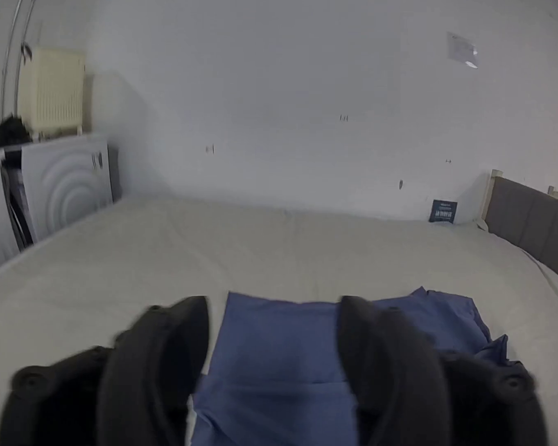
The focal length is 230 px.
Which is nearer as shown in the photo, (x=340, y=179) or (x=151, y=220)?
(x=151, y=220)

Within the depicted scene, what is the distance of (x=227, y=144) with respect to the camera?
1.086 meters

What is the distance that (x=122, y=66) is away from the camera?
94.2 cm

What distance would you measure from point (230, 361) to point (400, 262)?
606mm

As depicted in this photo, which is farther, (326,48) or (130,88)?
(130,88)

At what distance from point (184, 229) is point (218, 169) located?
17.85 inches

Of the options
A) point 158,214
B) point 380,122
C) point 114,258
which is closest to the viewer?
point 114,258

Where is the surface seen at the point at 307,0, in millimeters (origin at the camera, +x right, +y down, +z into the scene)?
(154, -1063, 764)

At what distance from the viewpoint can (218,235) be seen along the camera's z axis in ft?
2.594

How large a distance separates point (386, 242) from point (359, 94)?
2.236 feet

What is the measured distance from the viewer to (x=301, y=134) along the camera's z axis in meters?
1.038

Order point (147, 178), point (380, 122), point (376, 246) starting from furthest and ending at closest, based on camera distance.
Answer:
point (147, 178) → point (380, 122) → point (376, 246)

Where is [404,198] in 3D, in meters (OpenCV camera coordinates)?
(0.657, -0.117, 1.108)

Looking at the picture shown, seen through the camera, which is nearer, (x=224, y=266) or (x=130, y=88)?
(x=224, y=266)

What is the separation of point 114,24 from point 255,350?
179.3cm

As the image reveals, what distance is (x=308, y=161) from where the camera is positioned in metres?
1.084

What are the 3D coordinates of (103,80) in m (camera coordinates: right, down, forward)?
(-1.092, -0.853, 0.976)

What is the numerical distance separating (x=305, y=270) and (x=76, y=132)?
1458mm

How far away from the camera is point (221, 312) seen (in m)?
0.469

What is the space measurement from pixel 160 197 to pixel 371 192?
3.513ft

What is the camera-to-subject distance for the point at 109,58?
92.1 cm

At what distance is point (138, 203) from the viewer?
97.1 cm

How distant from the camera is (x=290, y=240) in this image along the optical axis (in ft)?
2.652
